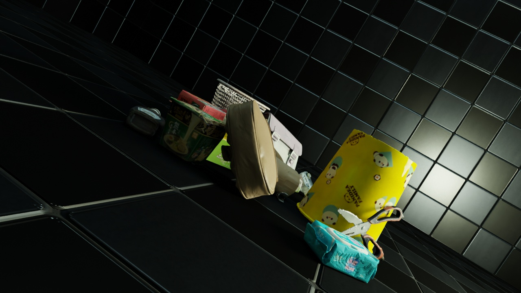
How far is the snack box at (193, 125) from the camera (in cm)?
81.2
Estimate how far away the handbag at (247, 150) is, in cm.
80.4
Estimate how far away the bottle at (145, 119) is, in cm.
87.3
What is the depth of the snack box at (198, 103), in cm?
100.9
